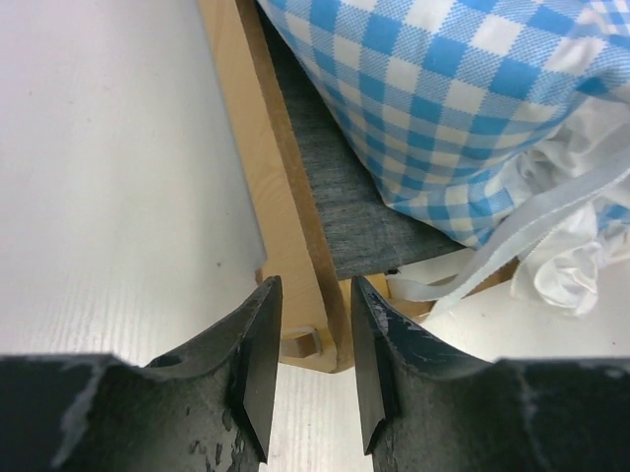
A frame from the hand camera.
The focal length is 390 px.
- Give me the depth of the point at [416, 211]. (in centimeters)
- 20.3 centimeters
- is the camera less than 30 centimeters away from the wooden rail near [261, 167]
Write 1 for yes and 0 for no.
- 1
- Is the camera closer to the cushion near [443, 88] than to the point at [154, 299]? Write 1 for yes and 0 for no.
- 1
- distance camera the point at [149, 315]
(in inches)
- 8.9 inches
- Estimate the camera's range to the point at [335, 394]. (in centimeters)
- 25.4 centimeters
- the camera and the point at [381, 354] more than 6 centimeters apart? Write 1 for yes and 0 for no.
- 1
